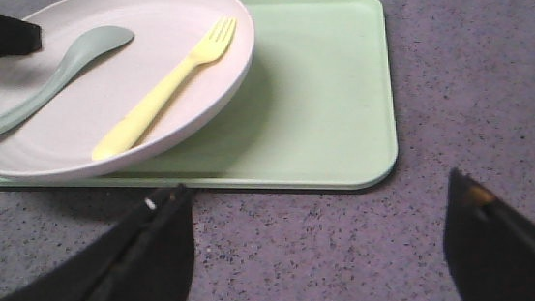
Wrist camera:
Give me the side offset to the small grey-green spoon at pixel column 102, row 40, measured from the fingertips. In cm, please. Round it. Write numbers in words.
left twenty centimetres
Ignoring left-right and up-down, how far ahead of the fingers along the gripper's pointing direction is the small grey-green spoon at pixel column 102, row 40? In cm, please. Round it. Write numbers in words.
thirty-five centimetres
